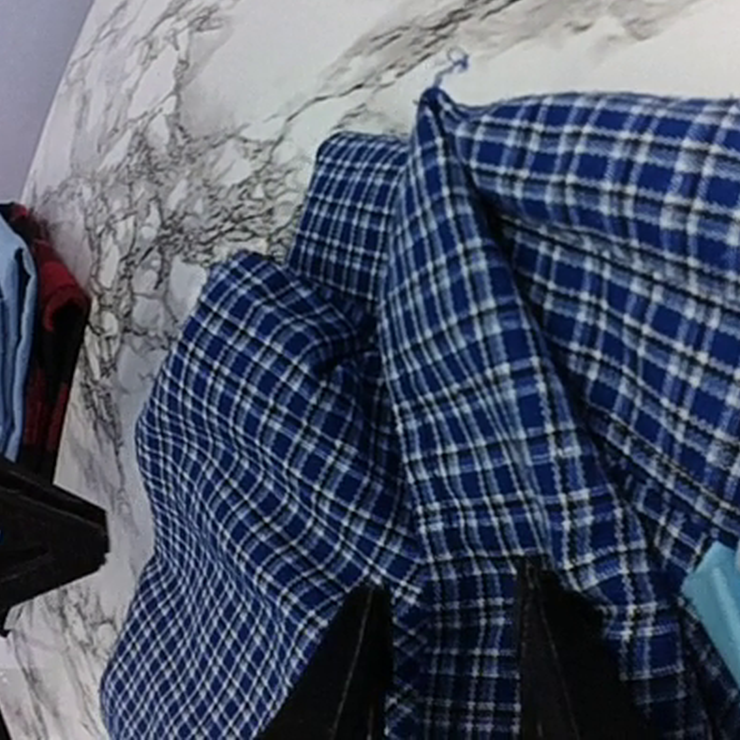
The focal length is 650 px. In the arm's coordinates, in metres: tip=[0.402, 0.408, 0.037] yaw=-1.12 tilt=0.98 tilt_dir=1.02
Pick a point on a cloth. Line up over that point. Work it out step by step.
Cloth: at (600, 338)
Where the gripper would land: (448, 613)
Offset right in the image ≈ 0.024 m
Offset up in the image ≈ 0.043 m
Image right, in the arm's axes = (cos(yaw), sin(yaw)) = (cos(-1.12), sin(-1.12)) = (0.436, -0.900)
Image up, in the arm's axes = (-sin(yaw), cos(yaw)) = (0.900, 0.436)
Move = offset right × image right + offset up × image up = 0.024 × (0.436, -0.900) + 0.043 × (0.900, 0.436) = (0.049, -0.003) m
New position = tip + move = (0.402, 0.408) + (0.049, -0.003) = (0.451, 0.405) m
Distance to move = √(0.049² + (-0.003)²) = 0.049 m
Lined up before the move (within 0.02 m)? 0.049 ≥ 0.02, so no
